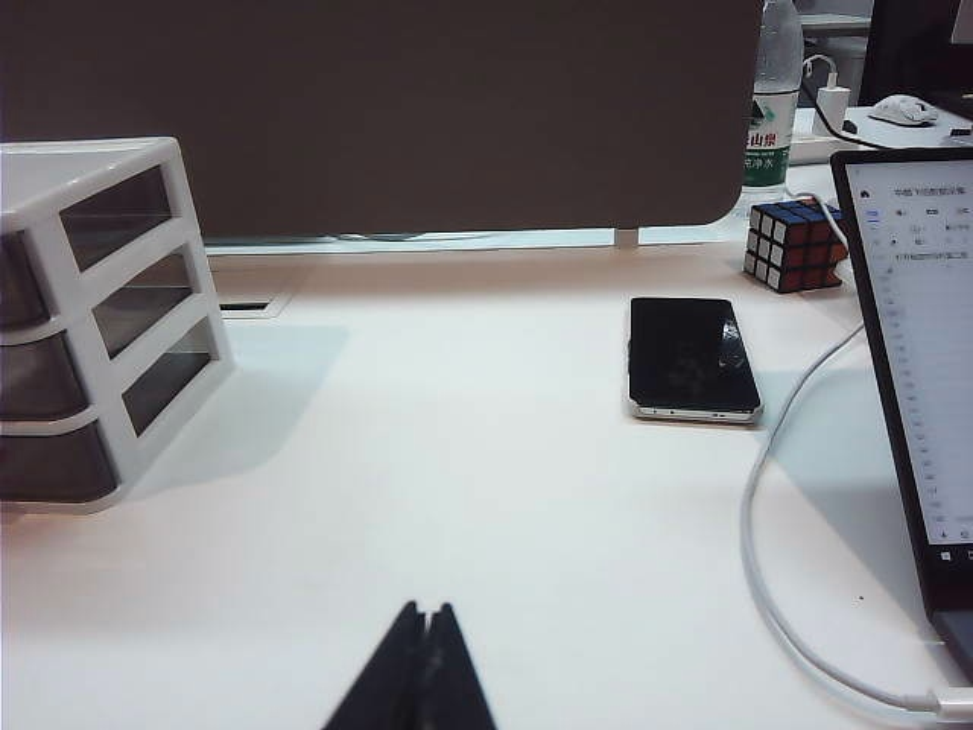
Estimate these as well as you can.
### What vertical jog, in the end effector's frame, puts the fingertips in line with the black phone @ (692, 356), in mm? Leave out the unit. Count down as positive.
152

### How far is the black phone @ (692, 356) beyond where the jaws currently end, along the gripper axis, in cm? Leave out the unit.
32.9

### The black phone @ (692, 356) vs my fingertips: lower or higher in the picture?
higher

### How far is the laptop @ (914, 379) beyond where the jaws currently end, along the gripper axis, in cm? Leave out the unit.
17.7

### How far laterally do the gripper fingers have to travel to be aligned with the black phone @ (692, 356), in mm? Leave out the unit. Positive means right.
131

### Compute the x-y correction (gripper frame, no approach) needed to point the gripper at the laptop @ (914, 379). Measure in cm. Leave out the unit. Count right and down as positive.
17.5, 7.1

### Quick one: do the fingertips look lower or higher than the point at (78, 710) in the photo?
higher

